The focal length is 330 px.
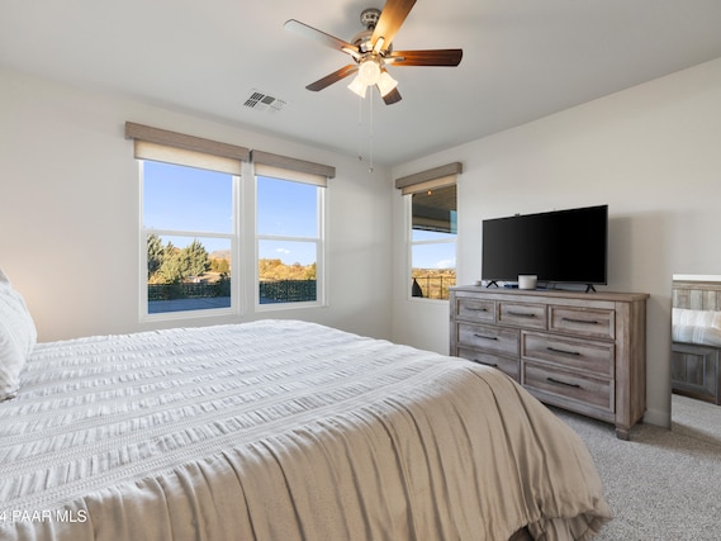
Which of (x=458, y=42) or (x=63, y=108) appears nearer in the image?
(x=458, y=42)

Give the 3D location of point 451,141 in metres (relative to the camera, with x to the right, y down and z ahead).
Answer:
(1.03, -1.45, 3.70)

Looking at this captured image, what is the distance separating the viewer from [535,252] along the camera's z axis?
2.94 meters

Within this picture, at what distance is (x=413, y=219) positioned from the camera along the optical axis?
4468mm

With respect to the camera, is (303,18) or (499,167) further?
(499,167)

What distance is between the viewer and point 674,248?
242 centimetres

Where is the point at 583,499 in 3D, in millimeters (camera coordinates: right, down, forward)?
(824, 847, 1205)

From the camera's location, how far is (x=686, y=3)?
1.74 metres

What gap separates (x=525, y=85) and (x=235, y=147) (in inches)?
105

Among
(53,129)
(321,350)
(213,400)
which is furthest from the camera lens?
(53,129)

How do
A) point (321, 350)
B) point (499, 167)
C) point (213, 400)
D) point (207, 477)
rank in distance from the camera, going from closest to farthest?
point (207, 477), point (213, 400), point (321, 350), point (499, 167)

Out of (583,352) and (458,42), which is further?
(583,352)

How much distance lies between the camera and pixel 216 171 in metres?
3.34

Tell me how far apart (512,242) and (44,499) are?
330 centimetres

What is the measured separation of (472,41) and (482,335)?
2319mm

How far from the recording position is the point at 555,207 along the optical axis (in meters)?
3.05

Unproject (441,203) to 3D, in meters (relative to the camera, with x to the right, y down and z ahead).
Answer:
(1.03, -0.85, 4.18)

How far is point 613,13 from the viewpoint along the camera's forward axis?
5.97ft

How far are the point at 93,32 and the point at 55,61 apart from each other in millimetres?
575

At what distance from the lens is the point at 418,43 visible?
6.89 ft

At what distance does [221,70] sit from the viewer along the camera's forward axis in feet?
7.96

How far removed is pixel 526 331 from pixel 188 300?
3.13 m

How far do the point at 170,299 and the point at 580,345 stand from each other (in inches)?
140
